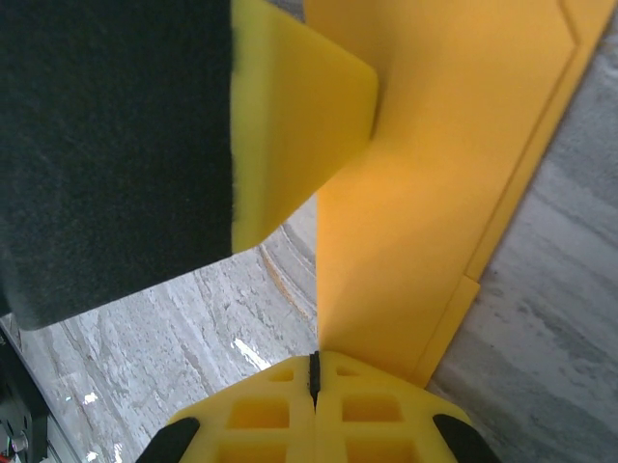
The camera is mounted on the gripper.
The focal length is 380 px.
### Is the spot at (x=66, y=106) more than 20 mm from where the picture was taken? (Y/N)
Y

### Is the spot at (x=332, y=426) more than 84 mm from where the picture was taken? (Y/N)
N

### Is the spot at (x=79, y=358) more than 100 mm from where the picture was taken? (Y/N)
Y

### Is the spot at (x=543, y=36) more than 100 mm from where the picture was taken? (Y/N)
N

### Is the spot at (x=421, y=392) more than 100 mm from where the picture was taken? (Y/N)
N

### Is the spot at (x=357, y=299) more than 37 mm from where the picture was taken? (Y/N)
Y

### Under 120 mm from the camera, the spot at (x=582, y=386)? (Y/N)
Y

